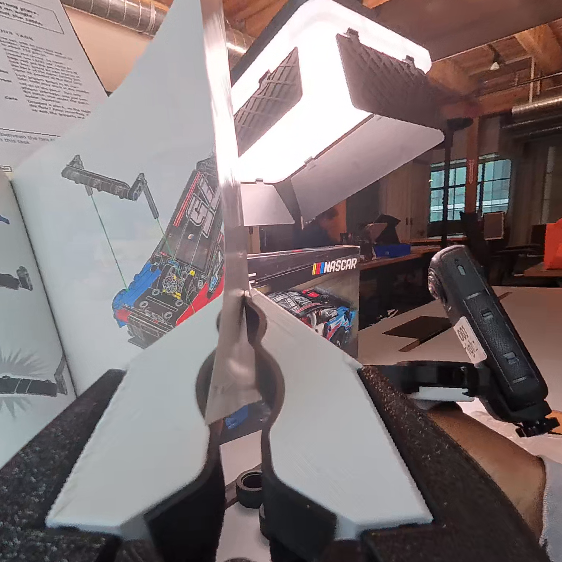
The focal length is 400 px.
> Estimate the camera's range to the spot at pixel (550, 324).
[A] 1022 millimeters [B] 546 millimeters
A
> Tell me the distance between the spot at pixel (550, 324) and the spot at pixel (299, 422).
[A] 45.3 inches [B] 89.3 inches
A
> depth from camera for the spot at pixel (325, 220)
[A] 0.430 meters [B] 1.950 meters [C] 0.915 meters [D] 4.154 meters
D
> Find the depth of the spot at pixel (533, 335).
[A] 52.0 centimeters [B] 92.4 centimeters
B
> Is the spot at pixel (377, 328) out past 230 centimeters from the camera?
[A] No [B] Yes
A
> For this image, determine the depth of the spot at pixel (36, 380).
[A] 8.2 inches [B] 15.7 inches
A
